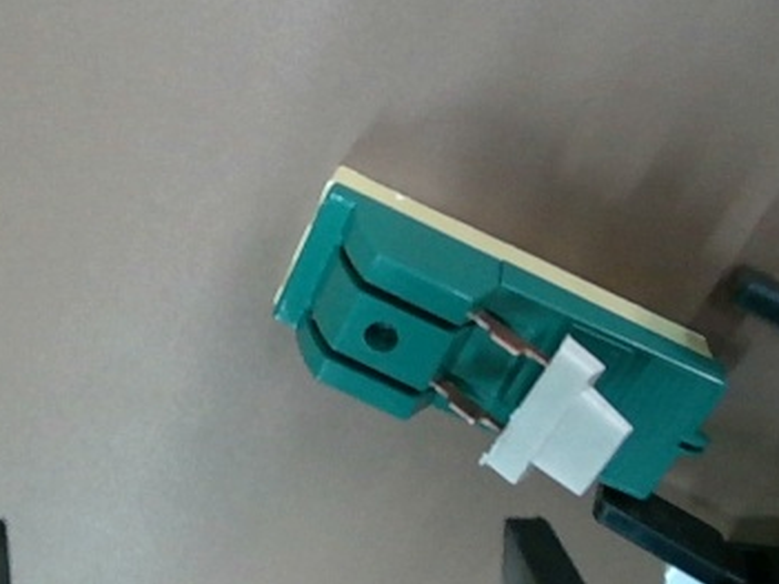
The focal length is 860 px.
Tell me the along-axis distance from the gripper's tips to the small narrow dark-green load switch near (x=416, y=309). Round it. about 2 inches
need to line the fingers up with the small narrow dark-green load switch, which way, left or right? right
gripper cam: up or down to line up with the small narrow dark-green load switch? up
